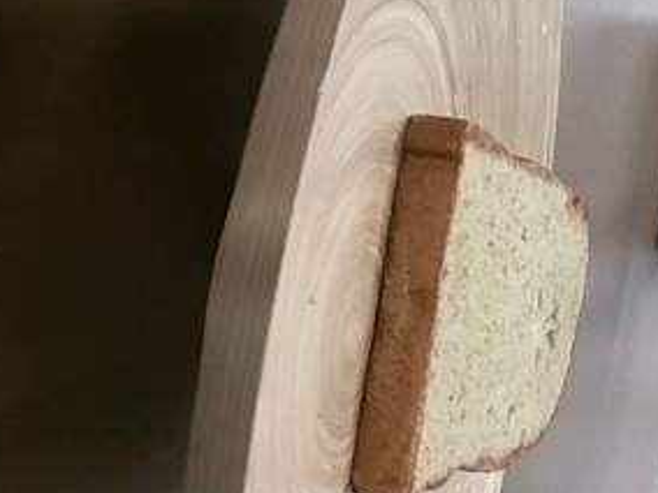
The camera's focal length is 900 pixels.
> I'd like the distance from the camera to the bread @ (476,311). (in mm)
260 mm.
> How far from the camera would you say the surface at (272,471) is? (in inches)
7.6 in.
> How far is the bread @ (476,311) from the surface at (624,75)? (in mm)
447 mm.
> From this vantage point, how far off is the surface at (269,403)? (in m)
0.186 m.
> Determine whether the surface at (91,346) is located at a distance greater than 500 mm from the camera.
No.
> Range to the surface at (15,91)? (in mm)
178 mm.
